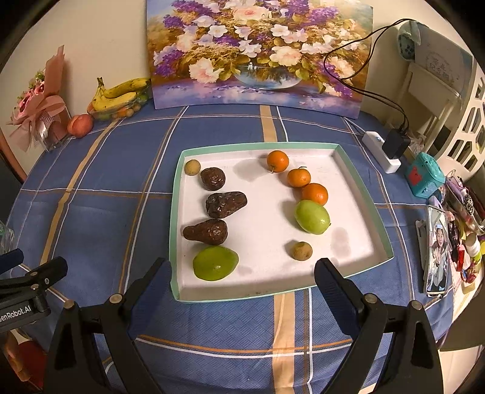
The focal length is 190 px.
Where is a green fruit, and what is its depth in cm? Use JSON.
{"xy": [212, 263], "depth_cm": 19.2}
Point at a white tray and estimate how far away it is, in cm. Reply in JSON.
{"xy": [265, 229], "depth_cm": 24.6}
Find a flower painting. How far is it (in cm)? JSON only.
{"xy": [212, 51], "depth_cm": 32.7}
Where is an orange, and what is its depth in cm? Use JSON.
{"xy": [314, 192], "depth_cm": 24.4}
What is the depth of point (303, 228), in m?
0.230
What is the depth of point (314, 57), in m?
0.321
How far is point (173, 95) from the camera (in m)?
0.410
